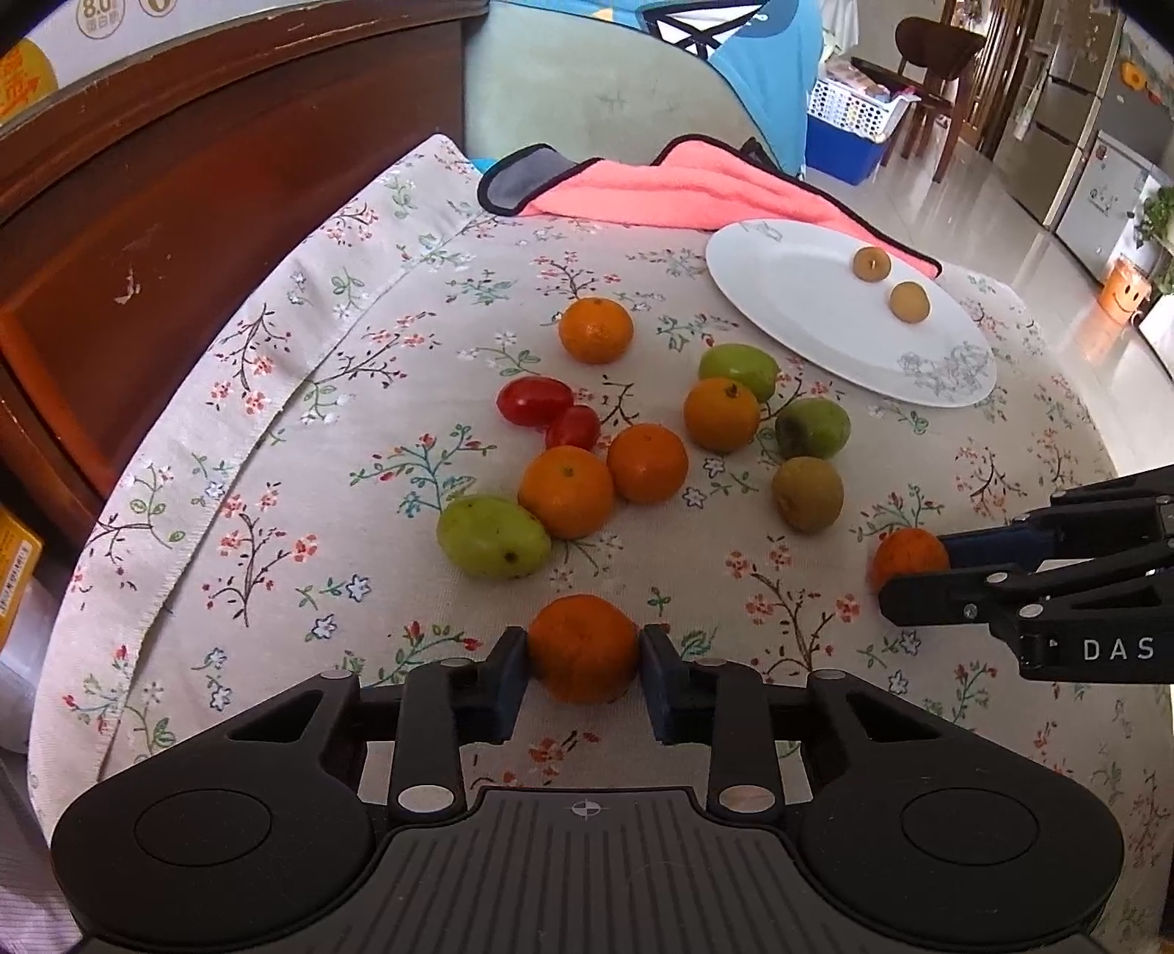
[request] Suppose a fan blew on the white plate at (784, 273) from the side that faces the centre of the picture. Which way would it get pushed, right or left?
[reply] right
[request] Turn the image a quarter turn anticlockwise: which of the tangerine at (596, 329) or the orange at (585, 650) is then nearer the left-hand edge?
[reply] the tangerine
